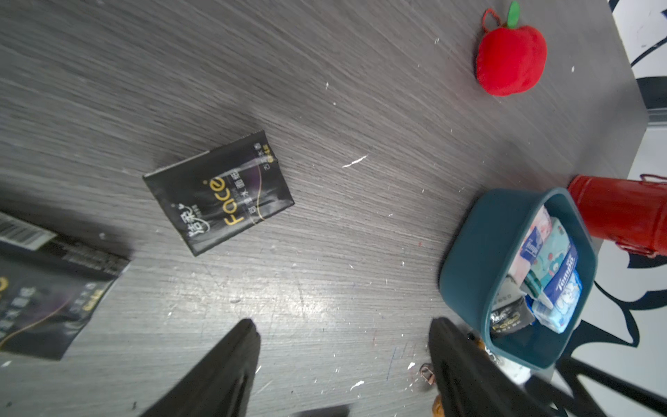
1. What's the approach-axis offset to the dark blue pack at (562, 274) from the fingertips (millimeters)? Leave out the unit.
145
2. Is the dark blue pack at (562, 274) left or right of the robot hand?
right
